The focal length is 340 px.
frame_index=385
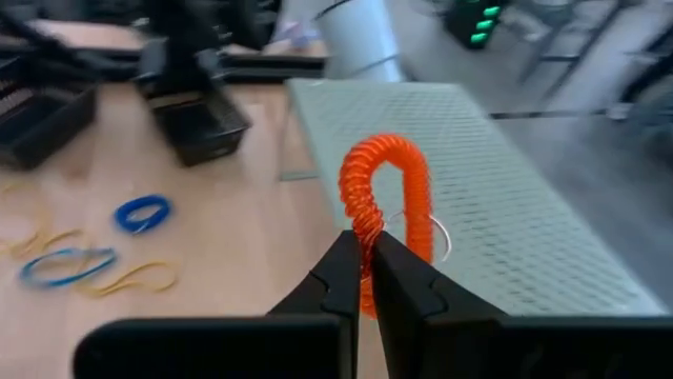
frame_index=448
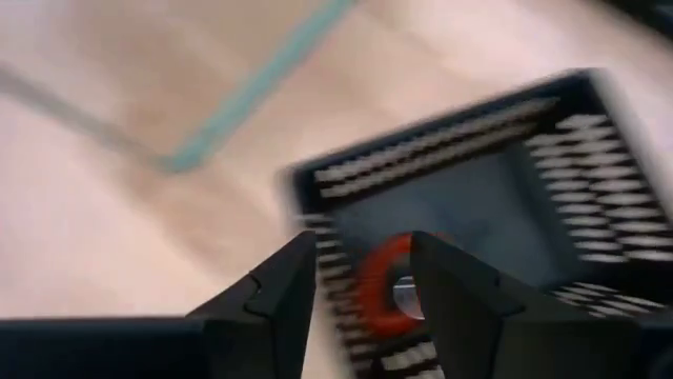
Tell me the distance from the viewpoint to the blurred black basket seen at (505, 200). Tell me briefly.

Around 7.8 inches.

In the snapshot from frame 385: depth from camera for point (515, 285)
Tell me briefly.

The camera is 9.7 inches from point (515, 285).

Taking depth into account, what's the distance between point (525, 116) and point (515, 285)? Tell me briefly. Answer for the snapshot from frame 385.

roughly 109.8 inches

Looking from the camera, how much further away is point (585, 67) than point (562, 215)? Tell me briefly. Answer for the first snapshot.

Point (585, 67) sits 128.1 inches further back.

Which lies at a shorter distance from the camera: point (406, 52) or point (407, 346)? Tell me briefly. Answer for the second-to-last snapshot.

point (407, 346)

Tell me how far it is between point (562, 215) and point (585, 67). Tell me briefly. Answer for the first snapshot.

Straight line: 167.6 inches.

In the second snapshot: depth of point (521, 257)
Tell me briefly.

Looks like 7.5 inches.

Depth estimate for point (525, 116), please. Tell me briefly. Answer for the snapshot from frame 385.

About 103.0 inches.

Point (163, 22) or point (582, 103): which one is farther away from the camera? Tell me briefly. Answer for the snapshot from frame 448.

Point (163, 22).

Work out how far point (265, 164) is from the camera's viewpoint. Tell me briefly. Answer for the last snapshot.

Around 8.2 inches.

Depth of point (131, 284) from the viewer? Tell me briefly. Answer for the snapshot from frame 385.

The camera is 13.3 inches from point (131, 284).

